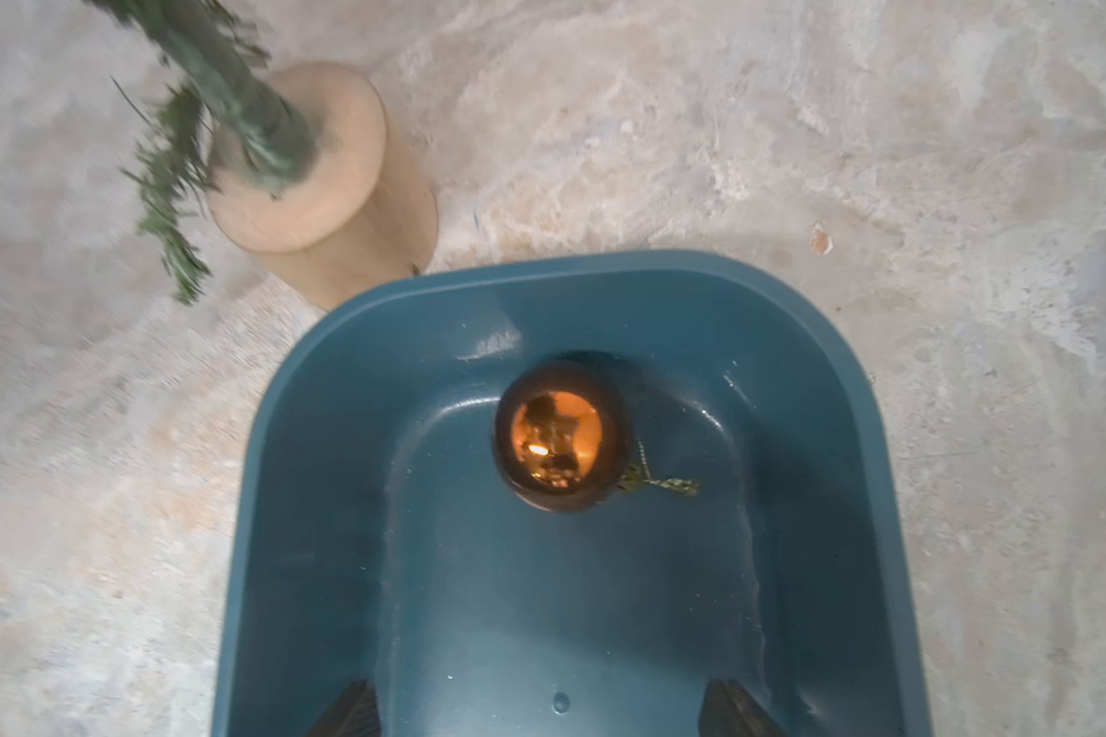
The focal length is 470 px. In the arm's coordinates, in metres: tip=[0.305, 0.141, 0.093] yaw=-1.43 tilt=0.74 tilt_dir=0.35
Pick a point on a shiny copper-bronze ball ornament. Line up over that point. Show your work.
Shiny copper-bronze ball ornament: pixel (561, 421)
Spot straight below the gripper: (584, 638)
Error right in the picture ≈ -0.002 m
Error up in the picture ≈ 0.068 m
Picture right, in the arm's axes = (cos(yaw), sin(yaw)) = (cos(-1.43), sin(-1.43)) = (0.140, -0.990)
Picture up, in the arm's axes = (-sin(yaw), cos(yaw)) = (0.990, 0.140)
Move = error right × picture right + error up × picture up = -0.002 × (0.140, -0.990) + 0.068 × (0.990, 0.140) = (0.067, 0.012) m
Target = tip + move = (0.305, 0.141) + (0.067, 0.012) = (0.372, 0.153) m
Length of the move = √(0.067² + 0.012²) = 0.068 m
Lined up before the move (within 0.02 m)? 0.068 ≥ 0.02, so no
